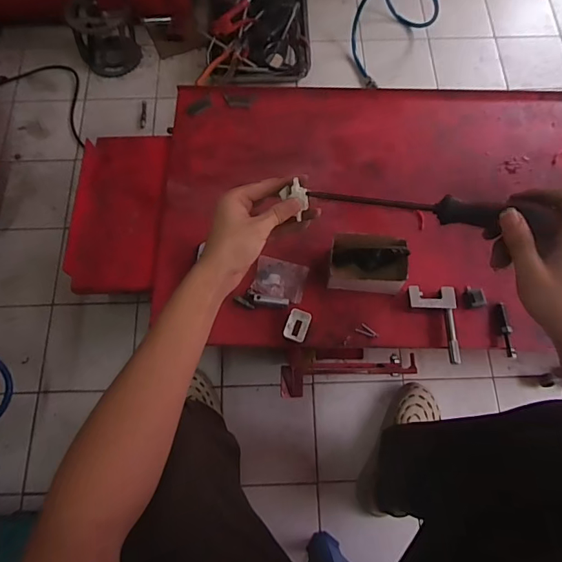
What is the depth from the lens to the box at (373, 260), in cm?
81.7
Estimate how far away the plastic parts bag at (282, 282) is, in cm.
83.9
